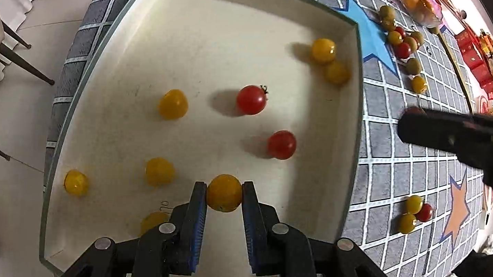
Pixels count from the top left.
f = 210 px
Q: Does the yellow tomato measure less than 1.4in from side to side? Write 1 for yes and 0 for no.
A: 1
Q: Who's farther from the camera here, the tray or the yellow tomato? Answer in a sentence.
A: That would be the tray.
